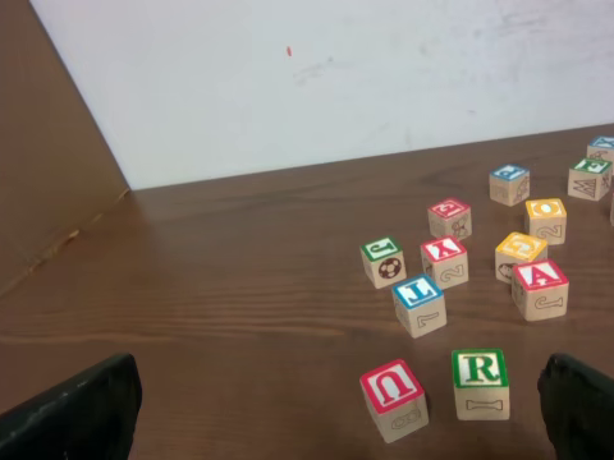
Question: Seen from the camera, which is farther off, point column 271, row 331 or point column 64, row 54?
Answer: Seen from the camera, of point column 271, row 331 and point column 64, row 54 the further one is point column 64, row 54.

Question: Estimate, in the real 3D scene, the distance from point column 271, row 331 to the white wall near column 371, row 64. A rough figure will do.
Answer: Between point column 271, row 331 and the white wall near column 371, row 64, the distance is 0.38 metres.

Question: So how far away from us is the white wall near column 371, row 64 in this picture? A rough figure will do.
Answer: Along the camera's viewing axis, the white wall near column 371, row 64 is 0.55 metres out.

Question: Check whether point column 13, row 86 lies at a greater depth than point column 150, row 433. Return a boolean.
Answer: true

